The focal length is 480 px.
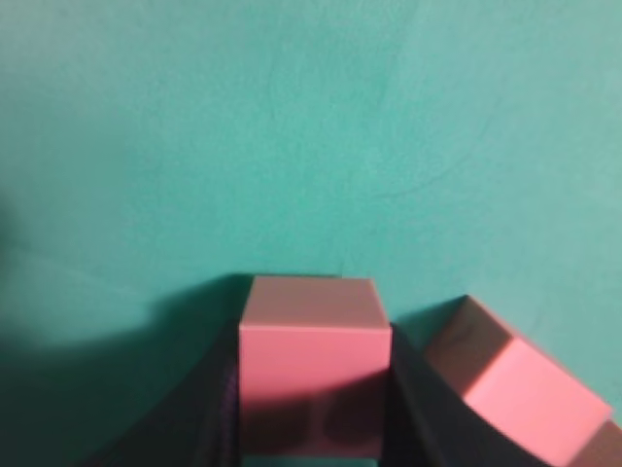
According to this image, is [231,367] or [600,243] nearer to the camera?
[231,367]

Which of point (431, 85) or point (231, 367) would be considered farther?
point (431, 85)

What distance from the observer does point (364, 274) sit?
0.131 meters

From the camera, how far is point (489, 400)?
0.107 m

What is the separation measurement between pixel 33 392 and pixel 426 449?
0.115 m

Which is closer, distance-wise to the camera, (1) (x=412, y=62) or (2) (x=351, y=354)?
(2) (x=351, y=354)

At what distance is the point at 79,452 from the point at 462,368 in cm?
11.1

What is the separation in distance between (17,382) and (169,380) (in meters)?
0.043

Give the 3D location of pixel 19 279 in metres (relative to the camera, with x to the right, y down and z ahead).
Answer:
(-0.080, 0.017, 0.131)

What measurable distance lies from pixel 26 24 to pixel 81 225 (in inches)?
2.05

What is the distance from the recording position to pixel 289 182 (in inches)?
4.99

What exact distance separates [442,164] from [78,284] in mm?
104

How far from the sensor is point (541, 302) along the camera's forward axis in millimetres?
133

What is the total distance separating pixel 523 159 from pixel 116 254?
0.367 ft

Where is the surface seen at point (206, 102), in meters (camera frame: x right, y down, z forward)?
(-0.028, -0.029, 0.124)

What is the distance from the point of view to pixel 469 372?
11.0 cm

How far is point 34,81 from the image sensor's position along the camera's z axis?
12.3 centimetres

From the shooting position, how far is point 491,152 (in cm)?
12.6

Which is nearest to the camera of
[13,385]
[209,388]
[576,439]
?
[209,388]

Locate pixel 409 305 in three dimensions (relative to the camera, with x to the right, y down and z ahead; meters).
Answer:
(0.027, 0.025, 0.133)

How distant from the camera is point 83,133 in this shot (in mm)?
124

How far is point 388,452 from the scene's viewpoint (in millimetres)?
103

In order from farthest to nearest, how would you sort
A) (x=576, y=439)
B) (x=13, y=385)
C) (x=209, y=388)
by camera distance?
1. (x=13, y=385)
2. (x=576, y=439)
3. (x=209, y=388)
